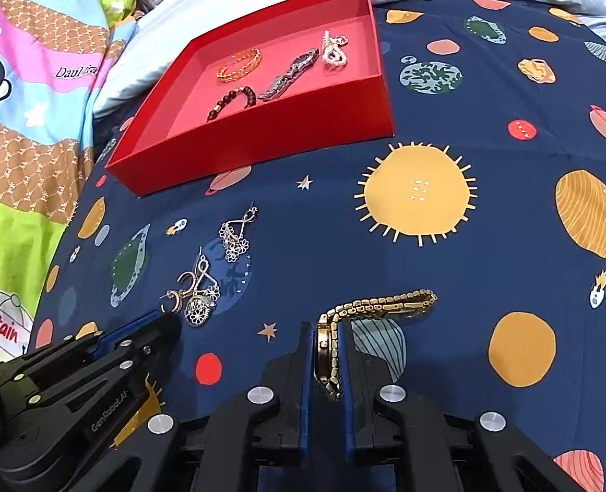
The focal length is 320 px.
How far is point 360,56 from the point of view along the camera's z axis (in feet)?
0.87

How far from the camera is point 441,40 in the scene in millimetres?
240

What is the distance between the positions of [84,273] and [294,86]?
0.28 meters

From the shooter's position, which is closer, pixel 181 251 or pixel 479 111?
pixel 479 111

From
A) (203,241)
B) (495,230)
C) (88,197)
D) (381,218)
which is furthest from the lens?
(88,197)

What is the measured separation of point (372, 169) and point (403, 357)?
0.11m

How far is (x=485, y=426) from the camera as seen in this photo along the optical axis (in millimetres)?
57

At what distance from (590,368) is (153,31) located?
860 mm

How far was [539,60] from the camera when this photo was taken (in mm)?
190

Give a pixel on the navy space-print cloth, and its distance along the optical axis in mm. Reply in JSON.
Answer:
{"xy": [507, 268], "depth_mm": 137}

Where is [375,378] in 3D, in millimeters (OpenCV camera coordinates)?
(20, 37, 83)

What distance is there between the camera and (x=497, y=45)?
0.702 feet

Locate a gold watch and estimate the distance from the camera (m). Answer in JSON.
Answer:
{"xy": [366, 314], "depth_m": 0.136}

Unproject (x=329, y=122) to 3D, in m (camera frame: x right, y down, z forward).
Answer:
(0.016, -0.078, 0.194)

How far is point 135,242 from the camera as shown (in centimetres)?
25.5

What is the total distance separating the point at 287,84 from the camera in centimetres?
27.6

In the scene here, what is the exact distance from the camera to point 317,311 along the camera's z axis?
16.7 centimetres

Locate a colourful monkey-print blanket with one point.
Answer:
(1, 83)

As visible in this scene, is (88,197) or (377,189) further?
(88,197)

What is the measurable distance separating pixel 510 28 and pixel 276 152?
273mm
